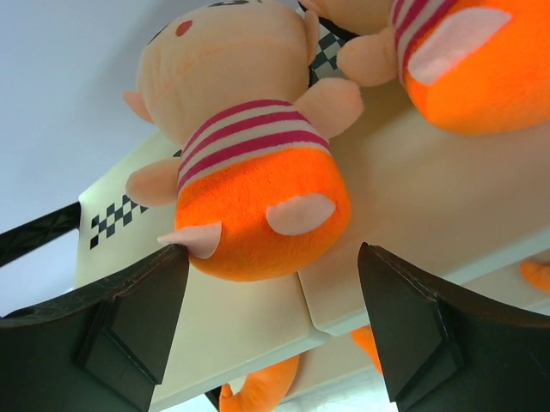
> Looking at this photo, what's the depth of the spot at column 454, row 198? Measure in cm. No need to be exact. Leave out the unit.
15
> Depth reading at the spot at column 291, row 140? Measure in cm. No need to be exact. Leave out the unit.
14
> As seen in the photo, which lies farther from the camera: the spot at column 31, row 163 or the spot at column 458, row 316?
spot at column 31, row 163
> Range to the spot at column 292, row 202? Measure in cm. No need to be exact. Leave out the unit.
13
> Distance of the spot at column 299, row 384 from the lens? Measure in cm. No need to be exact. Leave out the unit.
37
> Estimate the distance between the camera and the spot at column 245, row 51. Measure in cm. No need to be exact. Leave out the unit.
16
